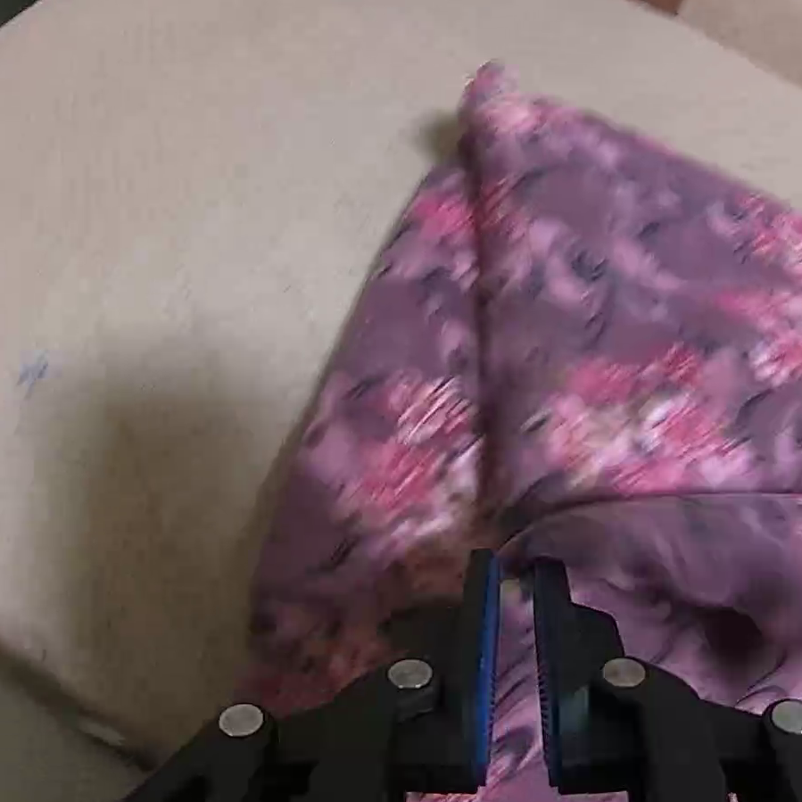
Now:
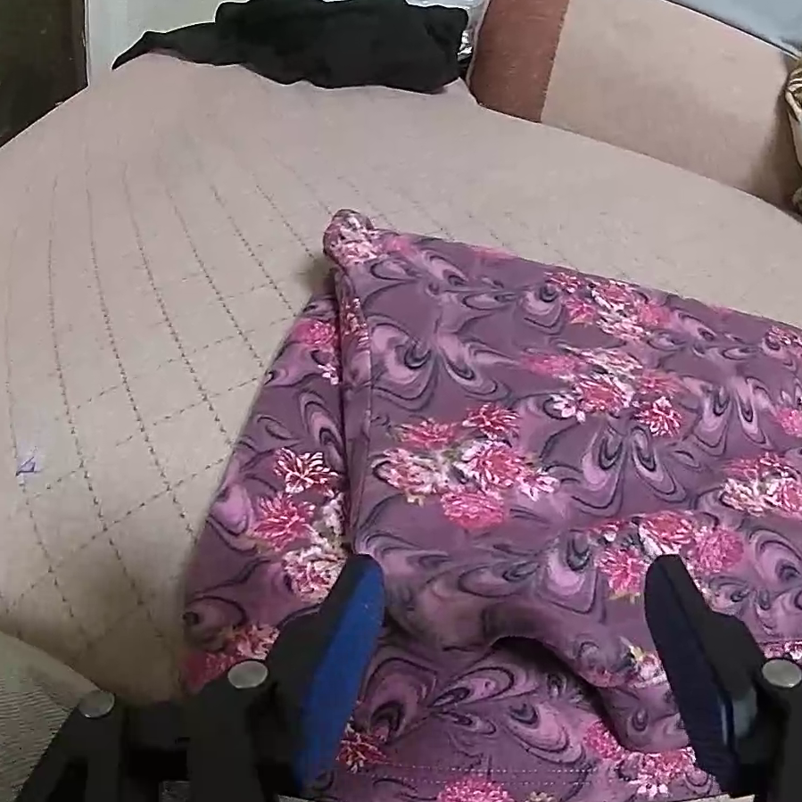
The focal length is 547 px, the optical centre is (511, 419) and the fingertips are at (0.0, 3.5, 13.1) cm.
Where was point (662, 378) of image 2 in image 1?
out of view
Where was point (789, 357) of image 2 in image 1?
out of view
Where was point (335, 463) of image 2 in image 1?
[472, 402]
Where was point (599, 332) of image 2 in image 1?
[782, 271]
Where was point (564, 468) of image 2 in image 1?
[759, 442]
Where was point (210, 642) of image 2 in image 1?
[289, 659]
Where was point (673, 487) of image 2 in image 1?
out of view
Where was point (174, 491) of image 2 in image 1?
[235, 422]
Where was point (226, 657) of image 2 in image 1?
[312, 678]
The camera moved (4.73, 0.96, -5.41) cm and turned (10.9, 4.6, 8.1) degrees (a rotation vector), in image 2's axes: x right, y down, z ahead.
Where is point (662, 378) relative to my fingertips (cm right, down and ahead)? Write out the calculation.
Match in image 1: out of view, so can't triangulate
Depth ≈ 25.6 cm
Right of the camera ≈ 7.2 cm
Down from the camera ≈ -2.0 cm
From the fingertips = (right, down, depth) − fingertips = (7.2, -2.0, 25.6) − (0.0, 3.5, 13.1) = (7.2, -5.5, 12.5) cm
If I closed now, would that point be between the fingertips? no
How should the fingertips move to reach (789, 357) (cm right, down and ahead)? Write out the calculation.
Match in image 1: out of view, so can't triangulate
Depth ≈ 30.5 cm
Right of the camera ≈ 17.2 cm
Down from the camera ≈ -3.8 cm
From the fingertips = (right, down, depth) − fingertips = (17.2, -3.8, 30.5) − (0.0, 3.5, 13.1) = (17.2, -7.3, 17.4) cm
If I closed now, would that point be between the fingertips? no
